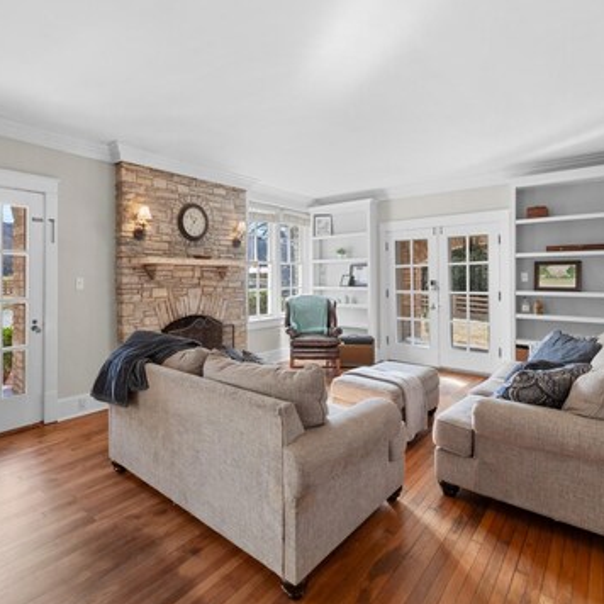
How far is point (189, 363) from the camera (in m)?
2.48
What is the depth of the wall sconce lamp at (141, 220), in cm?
421.9
